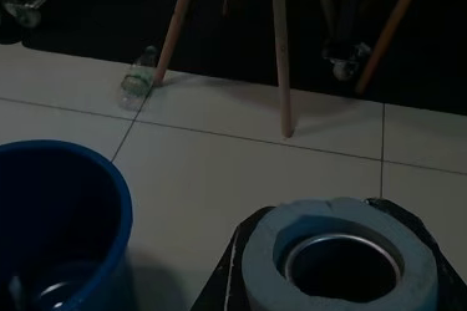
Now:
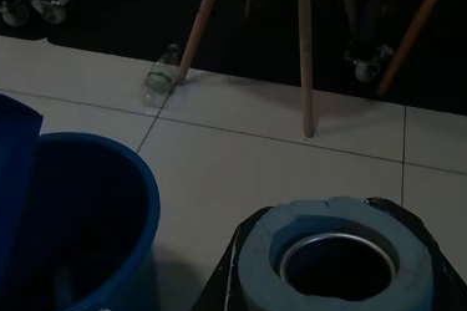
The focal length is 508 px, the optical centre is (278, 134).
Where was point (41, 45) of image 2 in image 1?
[16, 49]
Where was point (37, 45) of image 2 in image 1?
[12, 49]
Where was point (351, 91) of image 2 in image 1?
[330, 90]
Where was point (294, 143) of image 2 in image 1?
[273, 144]
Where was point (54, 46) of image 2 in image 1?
[29, 50]
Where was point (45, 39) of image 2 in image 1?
[20, 43]
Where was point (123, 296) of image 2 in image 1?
[97, 305]
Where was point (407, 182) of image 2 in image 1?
[387, 180]
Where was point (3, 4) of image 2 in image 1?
out of view
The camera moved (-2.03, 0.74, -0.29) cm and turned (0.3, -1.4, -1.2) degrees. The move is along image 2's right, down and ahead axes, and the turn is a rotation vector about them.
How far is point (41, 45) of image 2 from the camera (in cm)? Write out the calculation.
Same point in image 1: (16, 49)
Lens distortion: small
Without the rotation = (16, 49) rotated by (-0.3, 1.4, 1.2) degrees = (34, 47)
Shift in x = 34 - 41 = -7 px, too small to triangulate
Estimated depth: about 134.7 cm
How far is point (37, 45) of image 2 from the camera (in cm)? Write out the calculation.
Same point in image 1: (12, 49)
Lens distortion: small
Without the rotation = (12, 49) rotated by (-0.3, 1.4, 1.2) degrees = (30, 47)
Shift in x = 30 - 37 = -7 px, too small to triangulate
Estimated depth: about 134.7 cm
